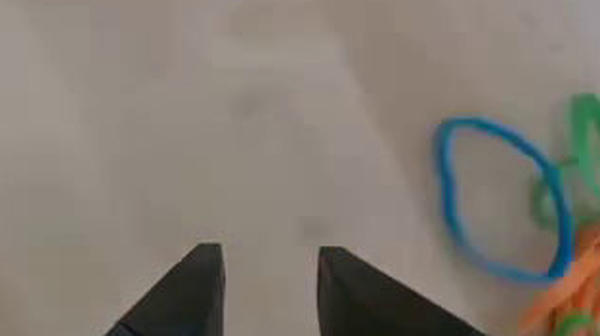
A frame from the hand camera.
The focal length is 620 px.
the spot at pixel <83, 50> z distance from camera: 7.4 inches
measured depth of the spot at pixel <455, 333>: 3.0 inches
camera range to the spot at pixel <230, 176>: 8.2 inches
spatial distance the spot at pixel <493, 287> to the spot at pixel <388, 94>: 3.3 inches
